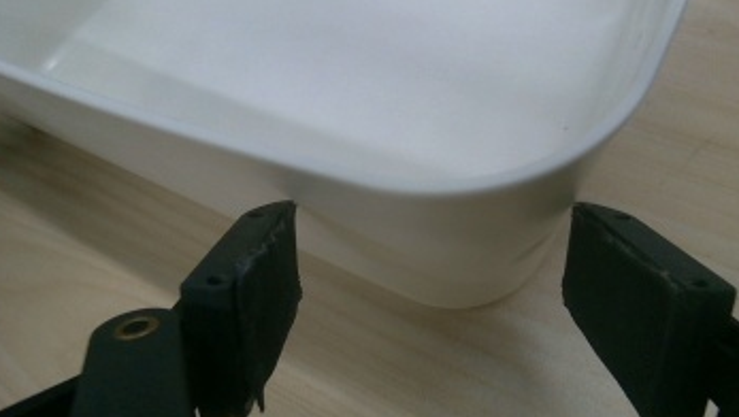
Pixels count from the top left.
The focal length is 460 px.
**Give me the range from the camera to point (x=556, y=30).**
Looks like 19.6 cm.

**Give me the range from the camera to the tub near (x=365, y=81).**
Looks like 20.3 cm.

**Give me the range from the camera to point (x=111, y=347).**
Looks like 6.4 cm.

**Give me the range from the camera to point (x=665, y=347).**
Looks like 6.7 cm.

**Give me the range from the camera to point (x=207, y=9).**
Looks like 24.1 cm.

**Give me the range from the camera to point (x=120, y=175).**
Looks like 20.8 cm.

